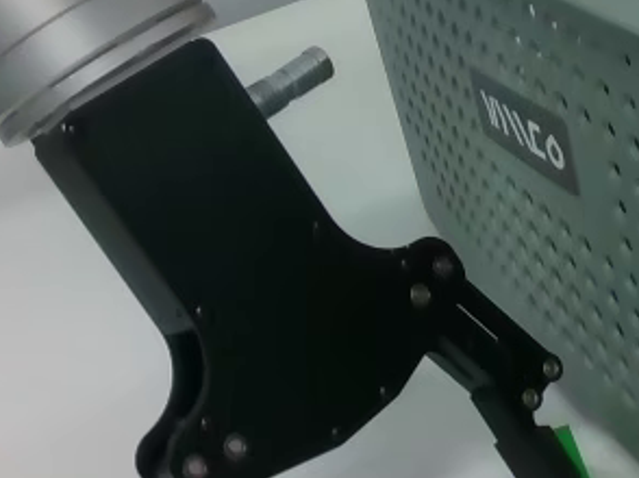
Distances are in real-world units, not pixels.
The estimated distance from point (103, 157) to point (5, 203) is 35.7 cm.
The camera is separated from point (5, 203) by 60.9 cm.
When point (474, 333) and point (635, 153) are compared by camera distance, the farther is point (474, 333).
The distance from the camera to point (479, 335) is 32.1 cm.
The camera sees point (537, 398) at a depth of 33.6 cm.
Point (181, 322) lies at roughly 28.1 cm from the camera.
